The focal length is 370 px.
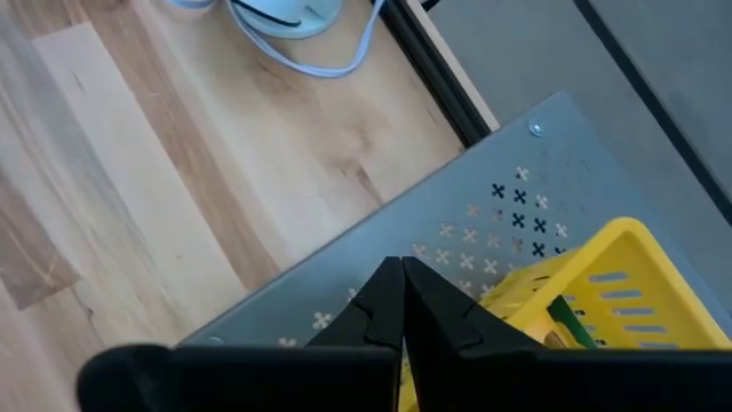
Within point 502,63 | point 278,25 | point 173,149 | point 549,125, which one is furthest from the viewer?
point 502,63

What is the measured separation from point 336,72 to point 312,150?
0.08 m

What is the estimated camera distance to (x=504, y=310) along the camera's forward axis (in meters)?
0.12

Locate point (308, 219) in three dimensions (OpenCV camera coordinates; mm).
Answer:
(-48, 9, 302)

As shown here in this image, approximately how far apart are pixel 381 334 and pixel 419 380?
0.03 m

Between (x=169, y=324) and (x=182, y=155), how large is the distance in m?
0.13

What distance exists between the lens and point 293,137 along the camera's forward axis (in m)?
0.31

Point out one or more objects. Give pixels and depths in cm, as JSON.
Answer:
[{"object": "green-yellow crayon box", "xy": [572, 317], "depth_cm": 14.7}, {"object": "black frame rail", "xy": [439, 80], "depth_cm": 33.8}]

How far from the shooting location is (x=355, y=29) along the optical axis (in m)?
0.34

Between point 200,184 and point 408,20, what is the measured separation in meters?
0.24

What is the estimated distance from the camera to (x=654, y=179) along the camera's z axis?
144.0 centimetres

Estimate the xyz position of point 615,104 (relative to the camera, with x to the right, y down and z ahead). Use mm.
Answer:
(1007, -416, 1485)

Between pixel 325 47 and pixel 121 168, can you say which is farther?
pixel 325 47

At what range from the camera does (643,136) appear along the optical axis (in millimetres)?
1476

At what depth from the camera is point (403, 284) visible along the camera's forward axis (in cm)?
8.4

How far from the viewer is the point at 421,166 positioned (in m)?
0.33

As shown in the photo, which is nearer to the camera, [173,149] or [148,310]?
[148,310]

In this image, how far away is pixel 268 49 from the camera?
32.0cm
